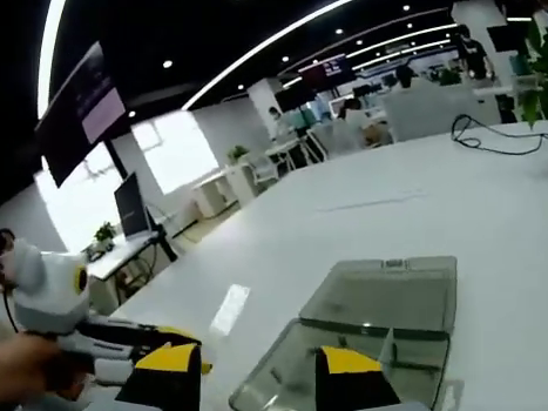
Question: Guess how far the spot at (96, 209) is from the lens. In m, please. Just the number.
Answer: 3.77

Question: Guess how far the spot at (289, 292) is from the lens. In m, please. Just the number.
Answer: 0.37

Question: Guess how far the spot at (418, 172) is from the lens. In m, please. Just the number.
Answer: 0.59

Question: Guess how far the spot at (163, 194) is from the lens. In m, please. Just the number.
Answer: 4.70

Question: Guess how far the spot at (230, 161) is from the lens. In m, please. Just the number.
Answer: 4.41

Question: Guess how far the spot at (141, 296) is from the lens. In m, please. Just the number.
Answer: 0.62

